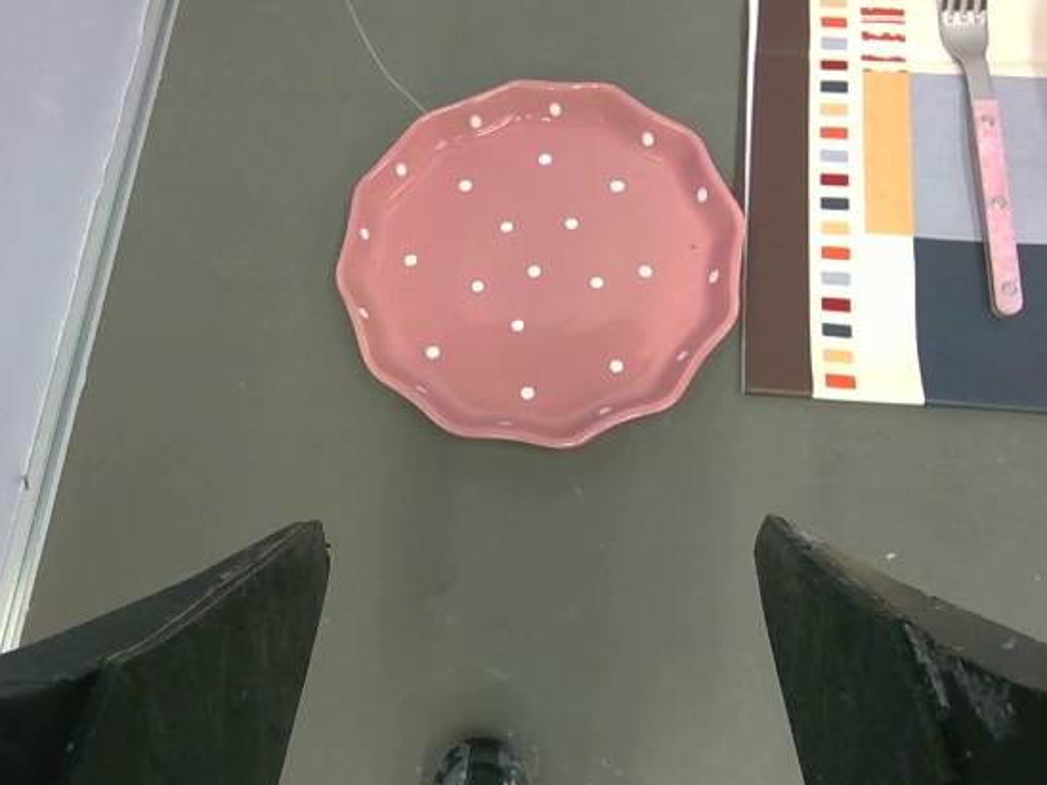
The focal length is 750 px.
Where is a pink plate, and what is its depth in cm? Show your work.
Pixel: (537, 270)
Edge pixels: (357, 333), (729, 194)
Size in pixels = √((729 - 357)² + (333 - 194)²) = 397 px
Real size ≈ 19.3 cm
Depth = focal length × real size / size in pixels = 750 × 19.3 / 397 = 36.5 cm
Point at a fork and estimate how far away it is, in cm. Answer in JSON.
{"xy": [963, 12], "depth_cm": 39.8}
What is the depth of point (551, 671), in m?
0.33
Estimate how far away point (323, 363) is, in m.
0.38
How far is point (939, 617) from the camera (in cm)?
9.4
